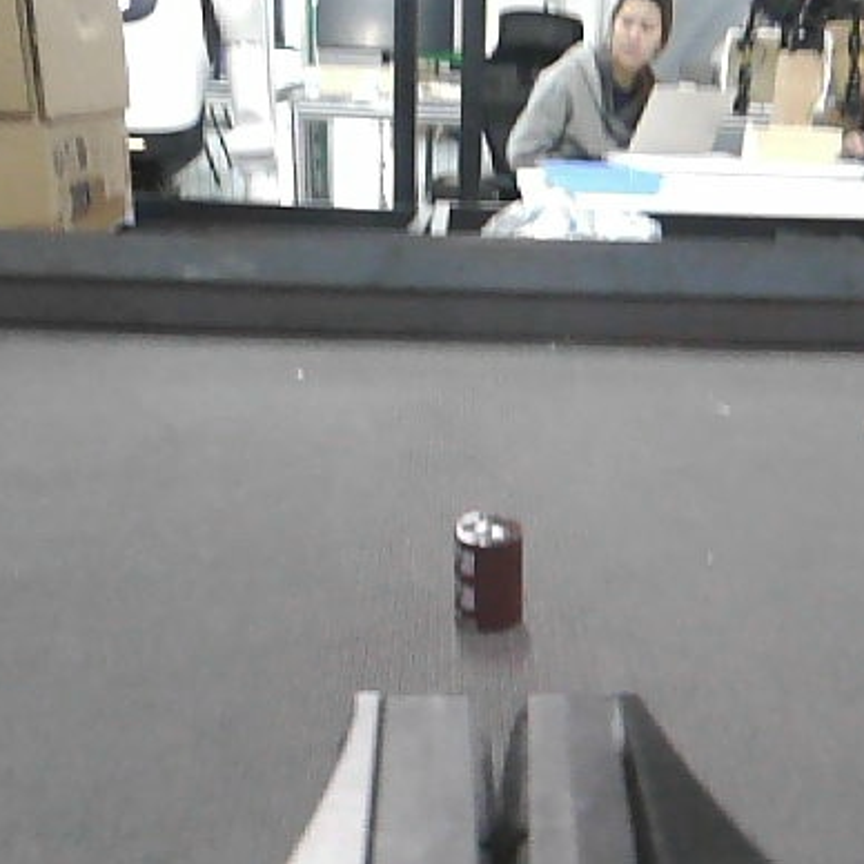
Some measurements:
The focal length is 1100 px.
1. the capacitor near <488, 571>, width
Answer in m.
about 0.027 metres
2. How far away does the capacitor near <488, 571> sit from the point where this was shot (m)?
about 0.445 metres
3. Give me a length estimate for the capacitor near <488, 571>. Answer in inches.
about 1.9 inches
